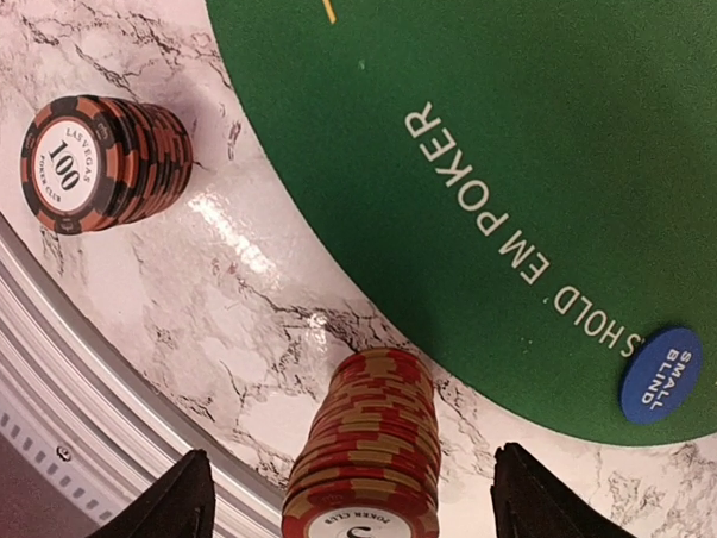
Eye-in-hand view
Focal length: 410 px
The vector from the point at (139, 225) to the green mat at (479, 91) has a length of 0.13 m.
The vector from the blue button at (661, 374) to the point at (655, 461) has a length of 0.07 m.
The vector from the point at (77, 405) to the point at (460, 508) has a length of 0.19 m.
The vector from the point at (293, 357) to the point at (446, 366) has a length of 0.06 m.
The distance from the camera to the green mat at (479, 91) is 0.12 m.
